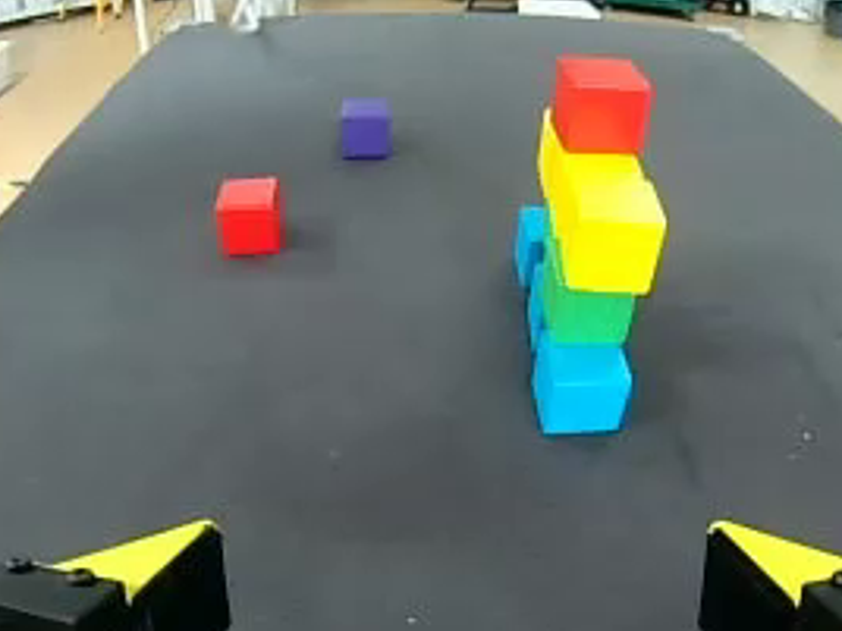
**Question:** If I put my fingers on the left side of the purple cube at pixel column 366, row 117, from the camera's view, are they between the purple cube at pixel column 366, row 117 and the red cube at pixel column 604, row 95?
**Answer:** no

**Question:** Sliding the purple cube at pixel column 366, row 117 straight sideways in the image until it meets the red cube at pixel column 604, row 95, which direction would it travel: left or right?
**Answer:** right

**Question:** To touch the red cube at pixel column 604, row 95, would the camera have to travel farther than the purple cube at pixel column 366, row 117 is from it?
**Answer:** no

